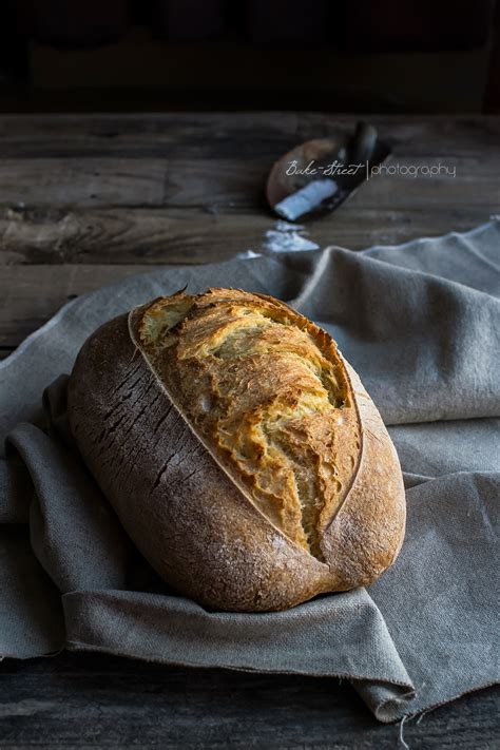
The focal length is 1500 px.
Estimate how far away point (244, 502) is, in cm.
86.2
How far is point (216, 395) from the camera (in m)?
0.902
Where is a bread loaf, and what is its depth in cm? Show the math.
Location: (236, 450)
Opposite edges: (107, 324), (372, 580)
Apparent span = sqrt((372 - 107)^2 + (580 - 324)^2) = 368 px
Actual span: about 22.0 cm
Distance from the camera = focal length * actual span / apparent span = 1500 * 22.0 / 368 = 89.7 cm
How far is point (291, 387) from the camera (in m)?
0.905
